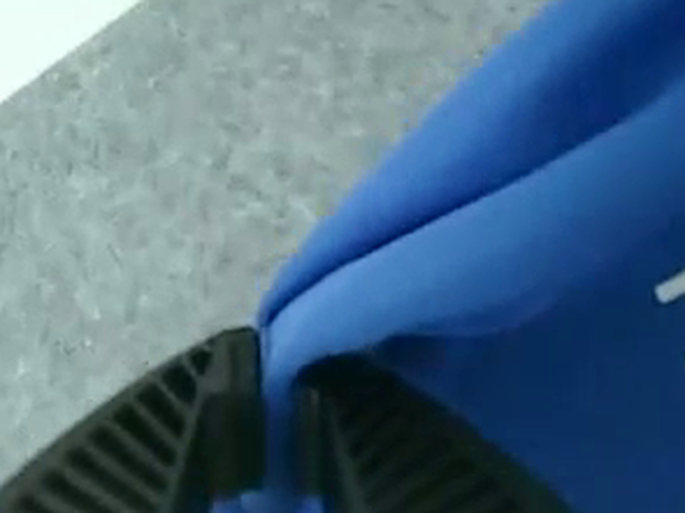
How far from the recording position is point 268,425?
0.420 ft

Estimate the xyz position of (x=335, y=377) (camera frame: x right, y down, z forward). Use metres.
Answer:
(-0.001, 0.015, 0.128)

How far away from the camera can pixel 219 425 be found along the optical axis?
121 millimetres

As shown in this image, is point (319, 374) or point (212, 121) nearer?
point (319, 374)

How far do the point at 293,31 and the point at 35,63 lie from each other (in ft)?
0.296

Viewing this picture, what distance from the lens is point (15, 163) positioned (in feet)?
1.050

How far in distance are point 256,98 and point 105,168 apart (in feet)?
0.166

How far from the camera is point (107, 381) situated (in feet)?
0.915

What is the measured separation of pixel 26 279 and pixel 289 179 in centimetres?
8.4

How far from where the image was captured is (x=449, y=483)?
0.105 m

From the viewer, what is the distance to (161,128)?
0.302 meters

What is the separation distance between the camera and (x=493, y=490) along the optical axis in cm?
10.3

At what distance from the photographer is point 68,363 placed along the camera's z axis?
286mm

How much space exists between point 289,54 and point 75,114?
0.072 m

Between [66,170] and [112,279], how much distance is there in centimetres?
4.3

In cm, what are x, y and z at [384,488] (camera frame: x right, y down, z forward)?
(0.4, 2.3, 10.5)

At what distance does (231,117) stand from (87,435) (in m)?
0.193

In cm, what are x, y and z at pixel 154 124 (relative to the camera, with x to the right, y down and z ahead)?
(-5.5, -3.9, 30.4)

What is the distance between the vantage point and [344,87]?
282 millimetres

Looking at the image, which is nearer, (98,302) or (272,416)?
(272,416)
